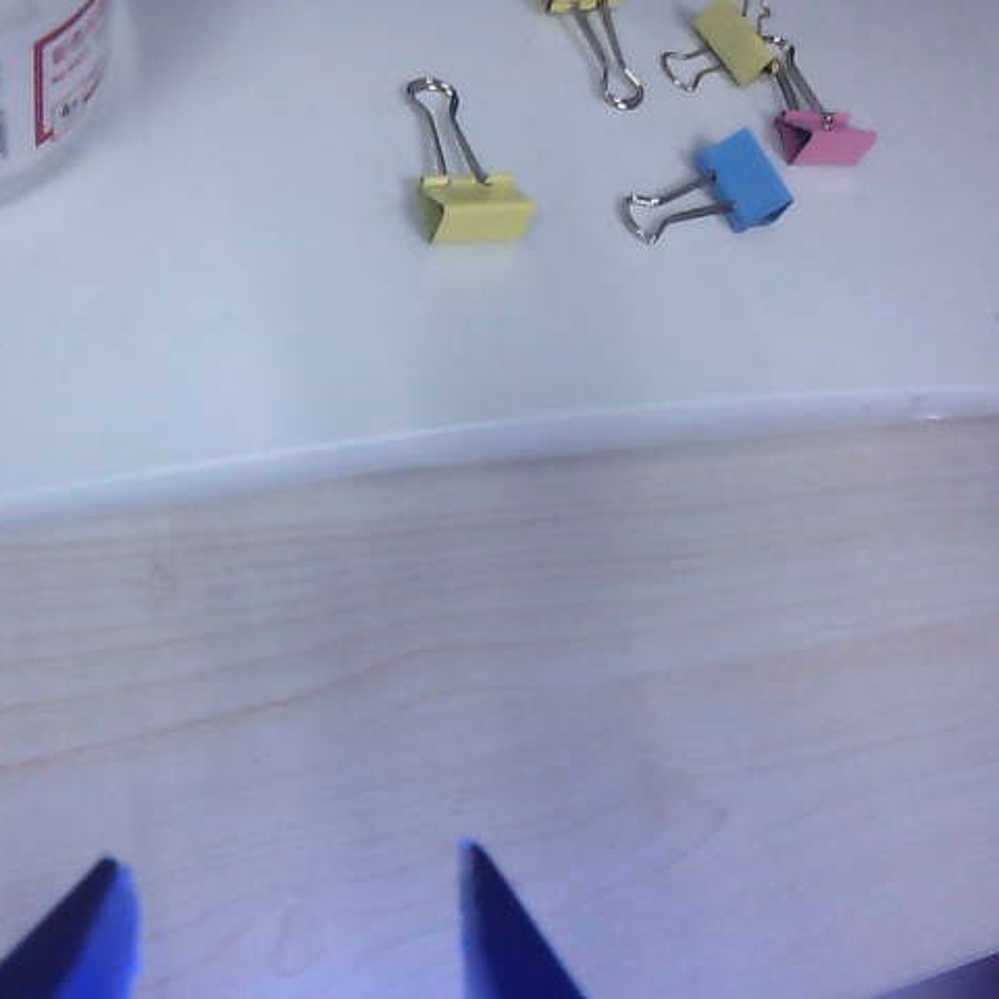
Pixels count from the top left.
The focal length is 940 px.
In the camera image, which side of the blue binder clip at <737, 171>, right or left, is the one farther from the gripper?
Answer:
right
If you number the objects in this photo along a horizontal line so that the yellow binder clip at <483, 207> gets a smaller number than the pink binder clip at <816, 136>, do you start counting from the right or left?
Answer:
left
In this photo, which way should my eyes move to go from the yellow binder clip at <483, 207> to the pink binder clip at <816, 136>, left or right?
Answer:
right
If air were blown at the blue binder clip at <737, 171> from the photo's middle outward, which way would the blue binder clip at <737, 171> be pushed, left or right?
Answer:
right
